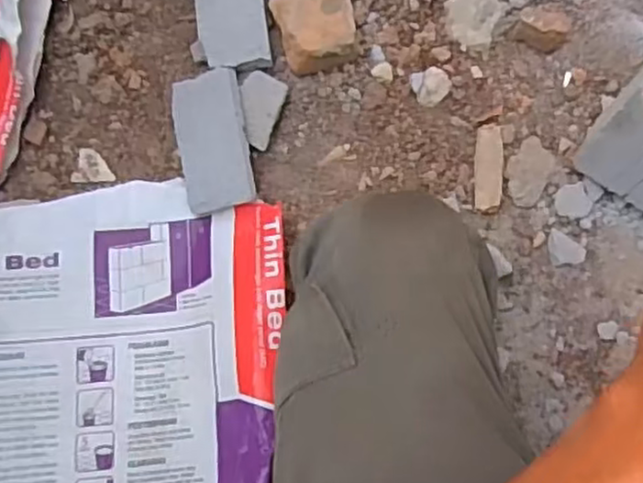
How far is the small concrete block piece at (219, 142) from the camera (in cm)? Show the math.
Edges: (200, 74), (223, 210)
Actual size ≈ 14.6 cm
Size in pixels = sqrt((223 - 200)^2 + (210 - 74)^2) = 138 px
Focal length ≈ 700 px
Distance from the camera = focal length * actual size / size in pixels = 700 * 14.6 / 138 = 74.1 cm
